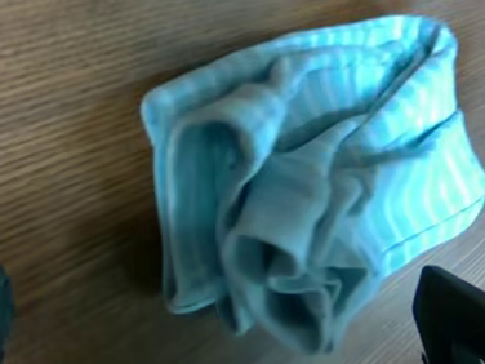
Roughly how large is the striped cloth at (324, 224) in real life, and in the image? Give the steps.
Physical span ≈ 11.7 cm
Edge pixels: (290, 35), (344, 334)
Span in pixels = √((344 - 290)² + (334 - 35)²) = 304 px
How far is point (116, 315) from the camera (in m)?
0.149
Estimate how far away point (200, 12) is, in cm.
15.3
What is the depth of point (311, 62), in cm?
16.4
